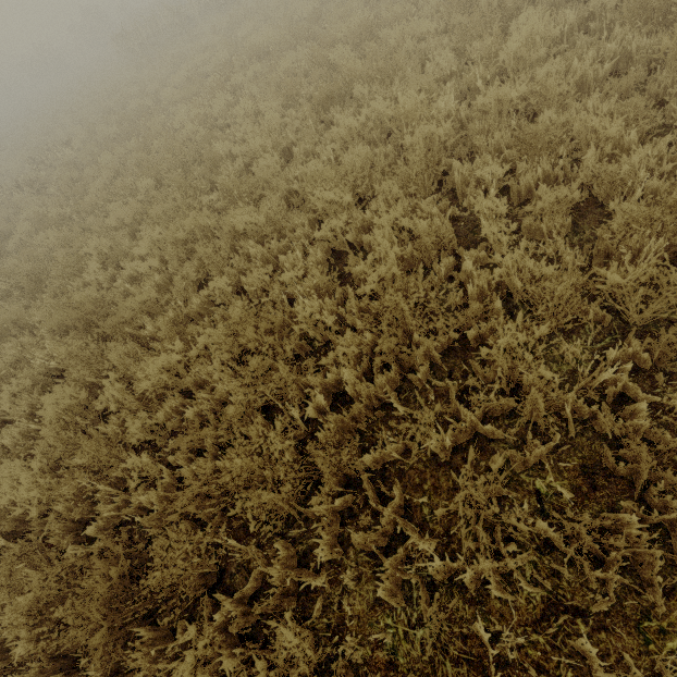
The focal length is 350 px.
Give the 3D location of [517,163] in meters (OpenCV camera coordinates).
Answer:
(2.16, -2.10, 4.20)

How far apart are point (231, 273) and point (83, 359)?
2.42 m

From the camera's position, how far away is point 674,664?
182 centimetres

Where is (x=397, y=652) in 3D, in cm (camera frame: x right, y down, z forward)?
(39, 206, 226)

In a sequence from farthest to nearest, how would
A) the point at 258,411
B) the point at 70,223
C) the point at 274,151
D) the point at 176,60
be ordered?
the point at 176,60 → the point at 70,223 → the point at 274,151 → the point at 258,411

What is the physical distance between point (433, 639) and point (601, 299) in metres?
2.77

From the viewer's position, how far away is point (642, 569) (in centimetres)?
199

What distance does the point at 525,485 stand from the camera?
2492 millimetres

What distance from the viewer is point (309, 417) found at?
138 inches

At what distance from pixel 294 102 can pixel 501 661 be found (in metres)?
9.39

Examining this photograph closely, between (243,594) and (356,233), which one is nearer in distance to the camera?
(243,594)

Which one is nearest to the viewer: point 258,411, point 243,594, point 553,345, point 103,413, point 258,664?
point 258,664

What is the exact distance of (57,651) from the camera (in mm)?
3171

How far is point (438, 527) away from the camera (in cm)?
256

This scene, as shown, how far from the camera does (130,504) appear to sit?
375 cm

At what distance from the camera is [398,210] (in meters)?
3.93

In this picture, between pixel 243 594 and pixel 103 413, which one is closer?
pixel 243 594

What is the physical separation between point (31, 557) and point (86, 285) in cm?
493

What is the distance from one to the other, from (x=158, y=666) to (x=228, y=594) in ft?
1.93

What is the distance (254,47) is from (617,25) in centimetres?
976

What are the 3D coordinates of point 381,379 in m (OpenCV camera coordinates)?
(0.38, 0.36, 3.03)

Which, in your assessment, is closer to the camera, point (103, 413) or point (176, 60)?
point (103, 413)

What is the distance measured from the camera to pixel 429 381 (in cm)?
321
